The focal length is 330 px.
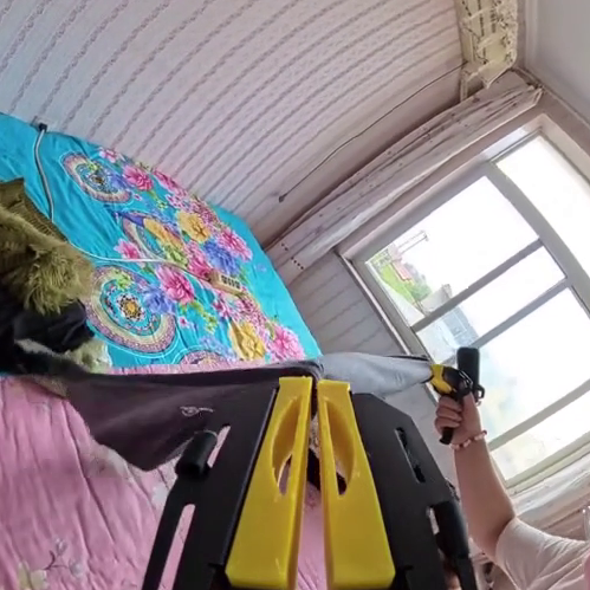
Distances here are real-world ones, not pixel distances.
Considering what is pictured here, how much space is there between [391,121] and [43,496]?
2.330 meters

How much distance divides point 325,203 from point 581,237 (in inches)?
68.23

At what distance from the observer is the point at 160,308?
3.112 ft

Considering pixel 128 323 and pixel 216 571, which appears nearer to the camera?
pixel 216 571

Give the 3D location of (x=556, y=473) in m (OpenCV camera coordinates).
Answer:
(1.638, 1.018, 1.447)

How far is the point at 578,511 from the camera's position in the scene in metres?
1.142

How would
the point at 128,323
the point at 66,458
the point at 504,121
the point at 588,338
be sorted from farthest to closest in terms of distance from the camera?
the point at 504,121 > the point at 588,338 > the point at 128,323 > the point at 66,458

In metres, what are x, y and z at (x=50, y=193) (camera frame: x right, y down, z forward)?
(-0.744, -0.351, 0.865)

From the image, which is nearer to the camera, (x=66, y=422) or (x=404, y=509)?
(x=404, y=509)

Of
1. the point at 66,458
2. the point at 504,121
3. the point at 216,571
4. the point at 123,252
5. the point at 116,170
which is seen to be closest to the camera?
the point at 216,571

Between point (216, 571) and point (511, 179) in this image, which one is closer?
point (216, 571)

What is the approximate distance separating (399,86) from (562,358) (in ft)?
6.253

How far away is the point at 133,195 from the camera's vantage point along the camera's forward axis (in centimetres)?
123.3

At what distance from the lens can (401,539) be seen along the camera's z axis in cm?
5.5

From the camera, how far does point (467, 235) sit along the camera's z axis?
2.069 m

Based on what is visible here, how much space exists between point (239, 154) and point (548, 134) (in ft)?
6.807

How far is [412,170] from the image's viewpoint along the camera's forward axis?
1.999 m

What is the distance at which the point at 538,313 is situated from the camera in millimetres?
1767

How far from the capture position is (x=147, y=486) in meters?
0.539

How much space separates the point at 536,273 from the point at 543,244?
21.2 cm

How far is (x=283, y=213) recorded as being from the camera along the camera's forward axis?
224.7 centimetres

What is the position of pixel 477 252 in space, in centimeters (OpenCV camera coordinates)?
(118.8, -33.0, 202.4)

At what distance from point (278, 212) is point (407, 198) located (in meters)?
0.847
